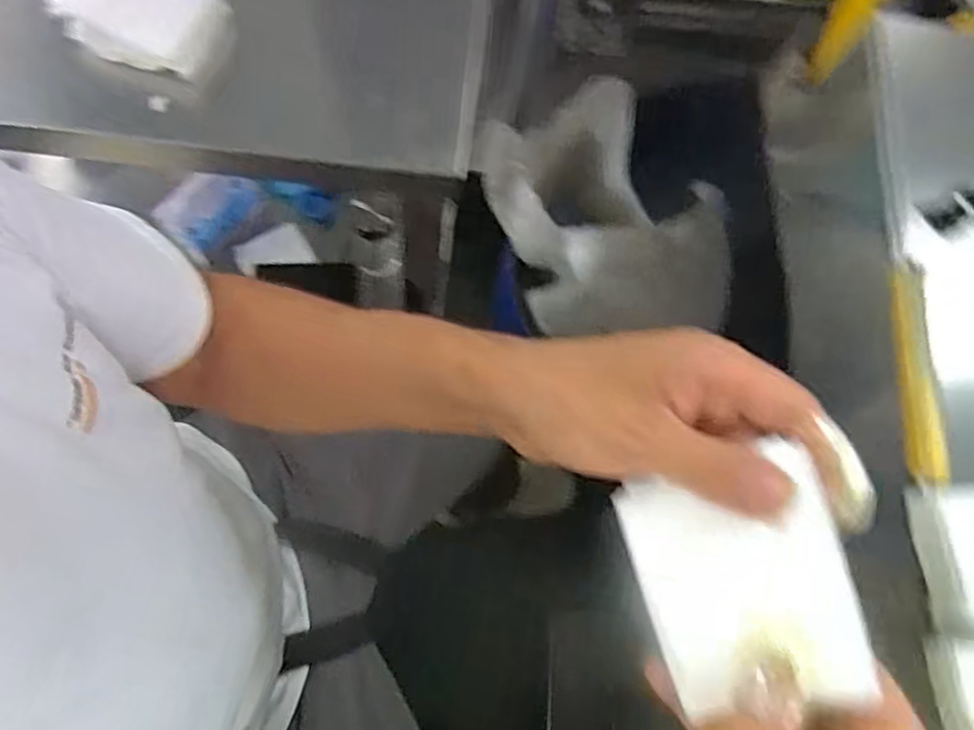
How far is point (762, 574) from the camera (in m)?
0.28
